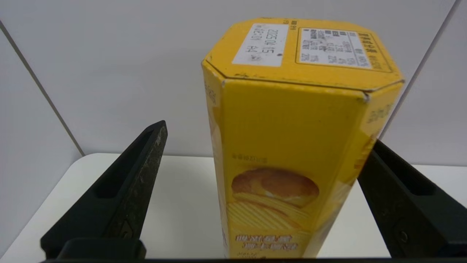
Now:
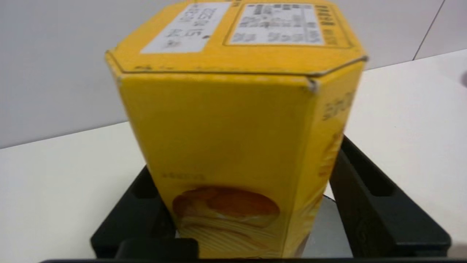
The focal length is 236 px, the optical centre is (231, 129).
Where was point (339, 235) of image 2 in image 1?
out of view
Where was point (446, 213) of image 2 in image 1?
out of view
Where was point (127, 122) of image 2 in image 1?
hidden
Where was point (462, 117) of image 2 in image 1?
out of view
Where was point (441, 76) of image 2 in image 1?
out of view
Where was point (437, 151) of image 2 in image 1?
out of view
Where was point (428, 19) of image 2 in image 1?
out of view
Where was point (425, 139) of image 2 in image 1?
out of view
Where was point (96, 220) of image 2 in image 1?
out of view
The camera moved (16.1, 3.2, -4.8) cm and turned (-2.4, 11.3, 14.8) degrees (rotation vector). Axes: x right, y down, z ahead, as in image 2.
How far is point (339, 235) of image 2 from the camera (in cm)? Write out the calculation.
Same point in image 1: out of view, so can't triangulate
Depth ≈ 22.2 cm
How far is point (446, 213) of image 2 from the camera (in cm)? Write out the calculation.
Same point in image 1: out of view, so can't triangulate
Depth ≈ 24.5 cm
